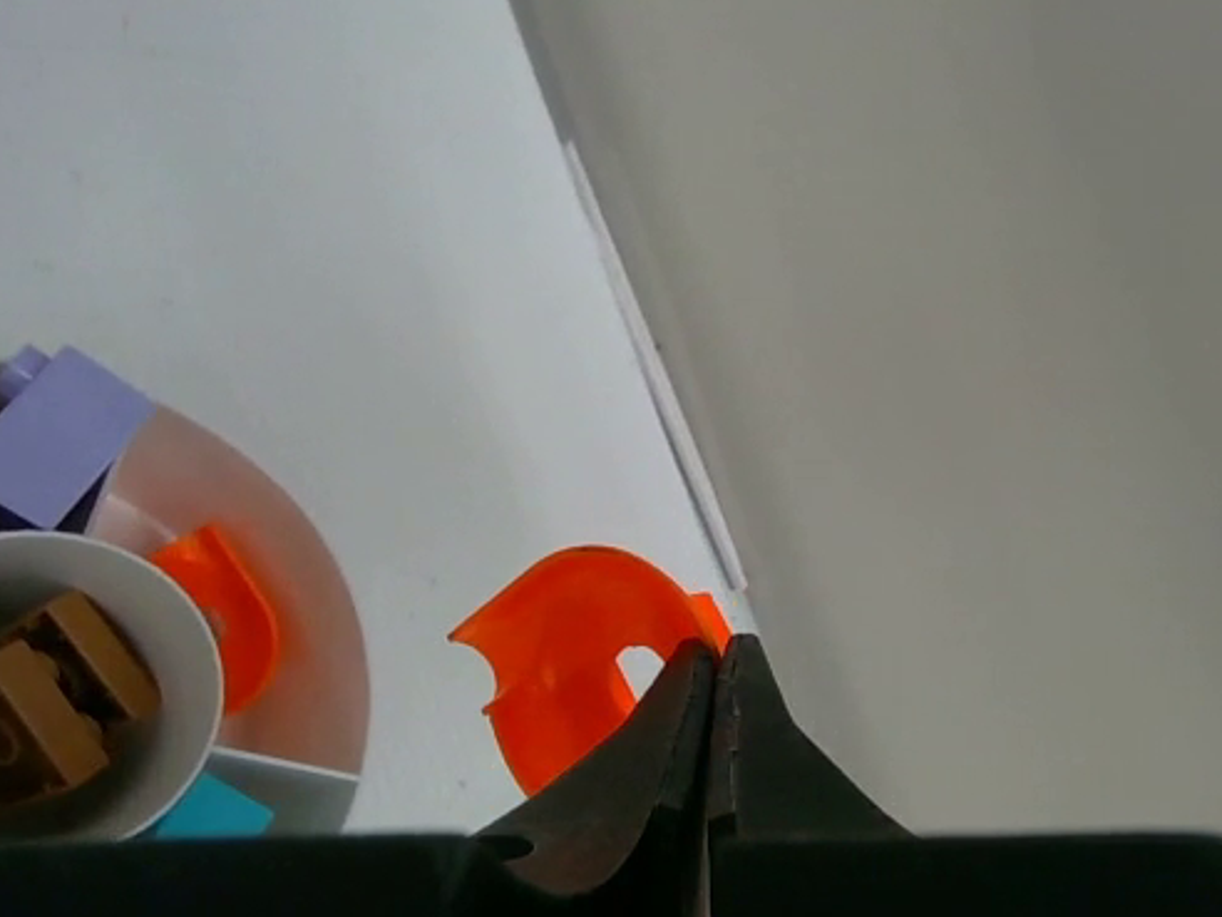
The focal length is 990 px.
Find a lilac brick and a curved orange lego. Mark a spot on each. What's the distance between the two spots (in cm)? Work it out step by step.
Lilac brick: at (50, 431), depth ≈ 18.4 cm
Curved orange lego: at (562, 672), depth ≈ 15.8 cm
Difference across the image ≈ 11.1 cm
Depth difference = 18.4 - 15.8 = 2.6 cm
Total distance = √(difference across the image² + depth difference²) = √(11.1² + 2.6²) = 11.4 cm
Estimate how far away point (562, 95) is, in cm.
49.1
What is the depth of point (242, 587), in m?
0.25
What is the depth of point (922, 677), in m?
0.47
